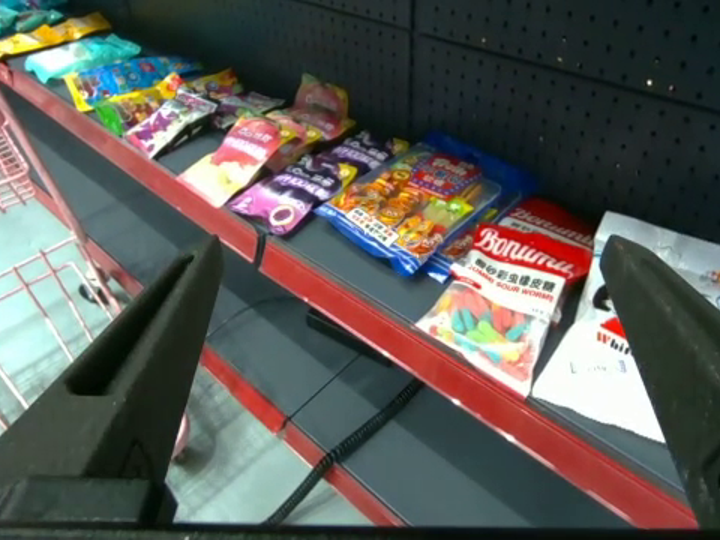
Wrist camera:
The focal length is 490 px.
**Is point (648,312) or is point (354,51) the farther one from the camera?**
Point (354,51).

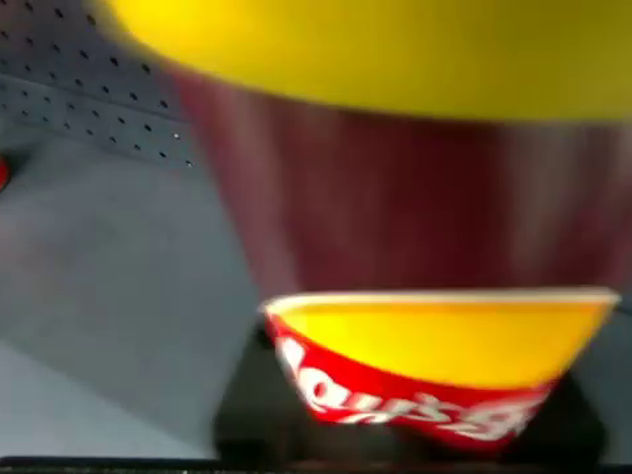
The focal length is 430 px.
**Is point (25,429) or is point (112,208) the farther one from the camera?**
Point (112,208).

